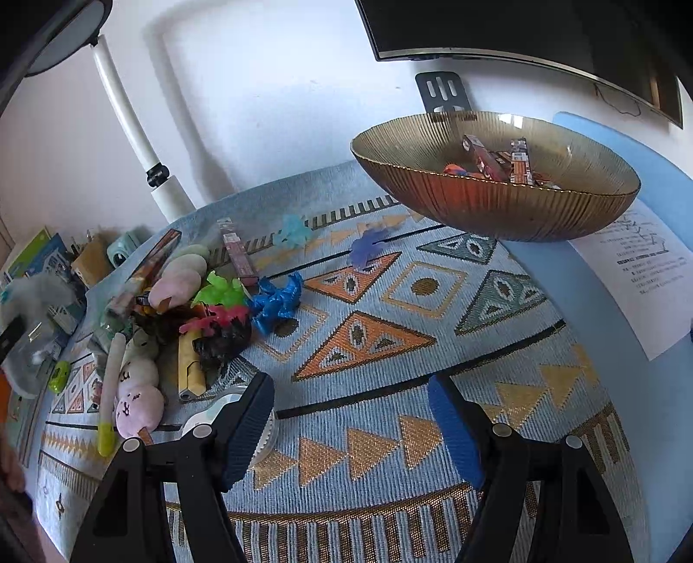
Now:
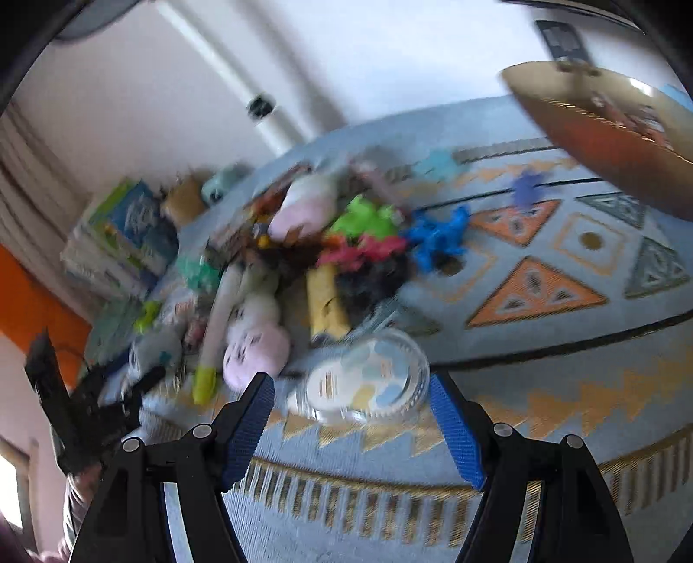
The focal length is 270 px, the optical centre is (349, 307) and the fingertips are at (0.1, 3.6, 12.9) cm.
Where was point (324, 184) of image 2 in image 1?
[190, 258]
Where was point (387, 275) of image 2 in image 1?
[231, 340]
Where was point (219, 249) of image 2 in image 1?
[118, 312]
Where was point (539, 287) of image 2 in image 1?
[362, 338]
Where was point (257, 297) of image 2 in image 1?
[139, 361]
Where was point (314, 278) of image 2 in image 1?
[182, 344]
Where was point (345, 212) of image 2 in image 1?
[206, 285]
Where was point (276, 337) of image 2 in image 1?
[153, 396]
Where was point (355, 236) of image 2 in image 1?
[211, 306]
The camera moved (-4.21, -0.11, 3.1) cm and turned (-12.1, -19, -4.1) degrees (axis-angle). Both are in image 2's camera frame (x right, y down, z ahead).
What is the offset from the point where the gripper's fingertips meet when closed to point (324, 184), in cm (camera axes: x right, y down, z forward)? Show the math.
In image 1: (190, 258)
Lens distortion: too large to triangulate
Depth ≈ 20.8 cm
Right of the camera ≈ -2.1 cm
Down from the camera ≈ -10.3 cm
From the fingertips = (right, down, depth) - fingertips = (-2.1, -10.3, 20.8) - (0.1, 3.6, 12.9) = (-2.2, -13.9, 7.9) cm
Between the fingers? no
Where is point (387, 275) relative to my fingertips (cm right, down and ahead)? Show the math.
In image 1: (231, 340)
Lens distortion: too large to triangulate
Depth ≈ 15.6 cm
Right of the camera = (x - centre x) · depth / focal length = (387 - 349) · 15.6 / 270 = 2.2 cm
Down from the camera = (y - centre y) · depth / focal length = (275 - 307) · 15.6 / 270 = -1.8 cm
From the fingertips = (right, down, depth) - fingertips = (2.2, -1.8, 15.6) - (0.1, 3.6, 12.9) = (2.1, -5.4, 2.7) cm
Between the fingers? no
